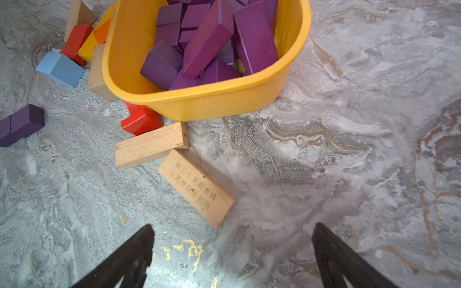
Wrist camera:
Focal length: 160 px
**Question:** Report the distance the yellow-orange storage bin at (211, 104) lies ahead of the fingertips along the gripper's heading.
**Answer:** about 66 mm

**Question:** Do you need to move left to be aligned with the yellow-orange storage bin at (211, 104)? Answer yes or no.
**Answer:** yes

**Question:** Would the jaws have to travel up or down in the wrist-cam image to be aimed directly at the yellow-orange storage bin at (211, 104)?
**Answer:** up

